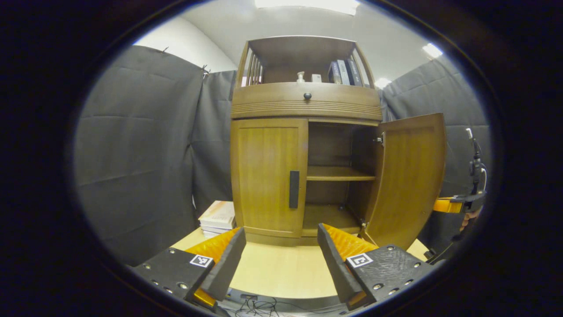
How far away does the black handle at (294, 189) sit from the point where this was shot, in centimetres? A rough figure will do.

The z-distance from the camera to the black handle at (294, 189) is 21 centimetres.

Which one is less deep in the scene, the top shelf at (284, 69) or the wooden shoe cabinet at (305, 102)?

Of the top shelf at (284, 69) and the wooden shoe cabinet at (305, 102), the shallower in depth is the wooden shoe cabinet.

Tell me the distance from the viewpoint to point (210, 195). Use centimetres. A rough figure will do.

The distance from the camera to point (210, 195) is 45 centimetres.

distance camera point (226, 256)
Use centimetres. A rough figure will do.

Point (226, 256) lies at roughly 7 centimetres from the camera.

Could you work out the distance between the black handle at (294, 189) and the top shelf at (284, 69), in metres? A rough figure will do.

The distance of the black handle at (294, 189) from the top shelf at (284, 69) is about 0.37 metres.

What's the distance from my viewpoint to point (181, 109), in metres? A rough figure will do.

The range from the camera to point (181, 109) is 0.35 metres.

